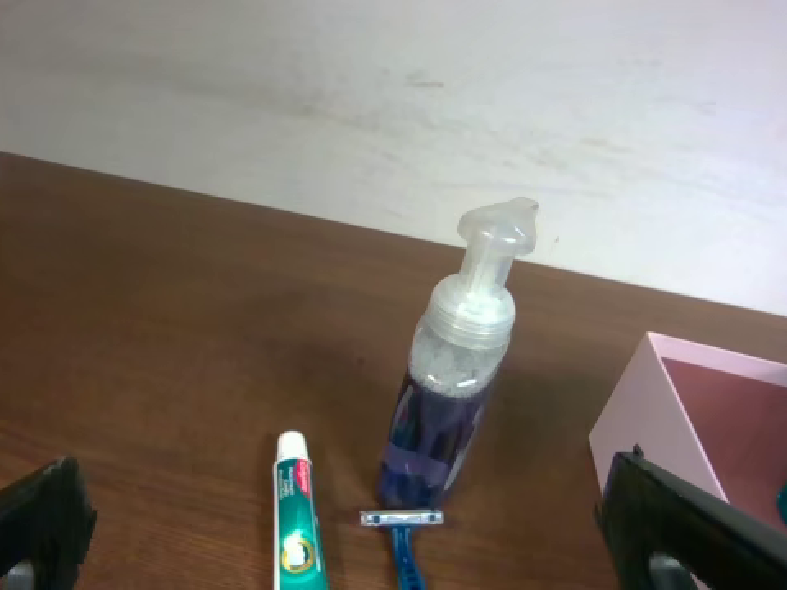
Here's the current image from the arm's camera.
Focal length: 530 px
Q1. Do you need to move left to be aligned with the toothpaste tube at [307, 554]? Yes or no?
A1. yes

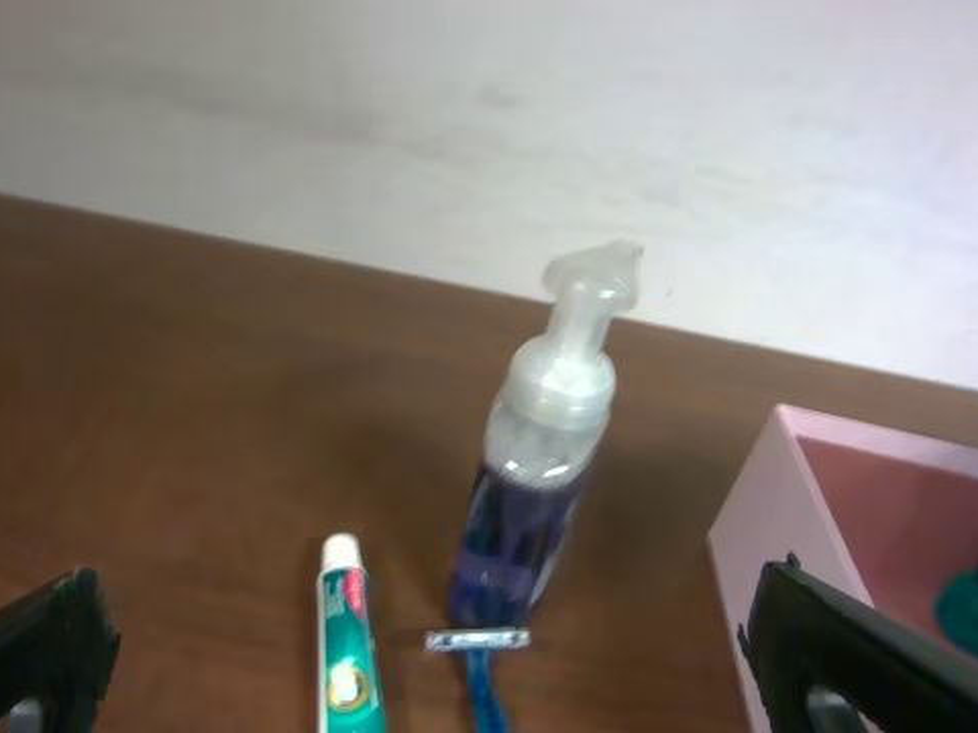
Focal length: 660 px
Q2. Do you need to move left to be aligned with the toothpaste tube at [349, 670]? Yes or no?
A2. yes

